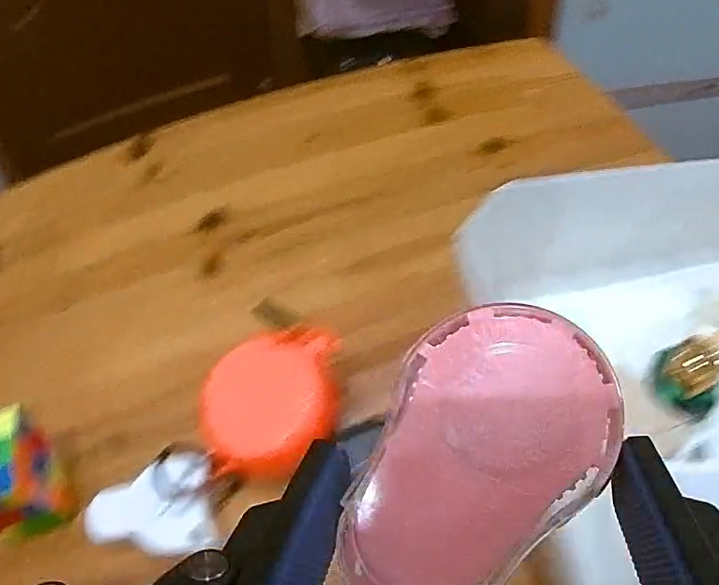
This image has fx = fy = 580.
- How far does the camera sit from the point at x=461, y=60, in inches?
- Estimated at 21.4 in.
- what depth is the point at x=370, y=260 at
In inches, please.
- Roughly 15.5 in.
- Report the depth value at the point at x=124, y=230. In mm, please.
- Approximately 444 mm.
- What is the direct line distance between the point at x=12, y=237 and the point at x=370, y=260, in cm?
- It's about 33.8 cm.
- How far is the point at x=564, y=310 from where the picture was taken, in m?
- Its depth is about 0.348 m.
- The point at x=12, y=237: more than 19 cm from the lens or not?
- Yes
